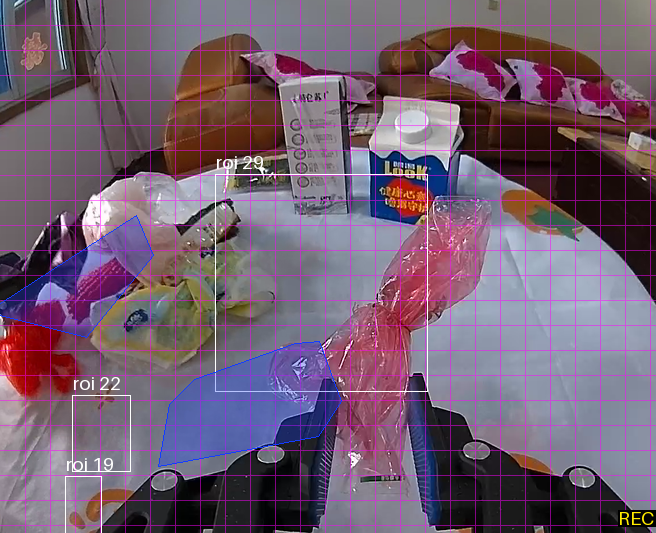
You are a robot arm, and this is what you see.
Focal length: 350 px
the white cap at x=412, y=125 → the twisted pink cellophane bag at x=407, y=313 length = 19.7cm.
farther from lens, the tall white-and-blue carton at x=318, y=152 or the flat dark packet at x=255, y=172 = The flat dark packet.
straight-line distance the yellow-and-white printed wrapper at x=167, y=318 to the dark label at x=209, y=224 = 7.9cm.
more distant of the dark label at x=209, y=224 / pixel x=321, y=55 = Pixel x=321, y=55.
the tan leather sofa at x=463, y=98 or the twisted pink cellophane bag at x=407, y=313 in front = The twisted pink cellophane bag.
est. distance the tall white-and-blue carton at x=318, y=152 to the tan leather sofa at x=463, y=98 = 171.7cm.
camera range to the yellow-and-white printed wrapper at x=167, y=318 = 20.0cm.
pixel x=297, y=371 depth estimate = 13.3cm.
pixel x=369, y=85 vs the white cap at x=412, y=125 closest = The white cap at x=412, y=125.
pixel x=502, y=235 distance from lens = 28.4cm.
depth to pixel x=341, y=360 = 12.4cm.
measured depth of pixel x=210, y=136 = 112.0cm.
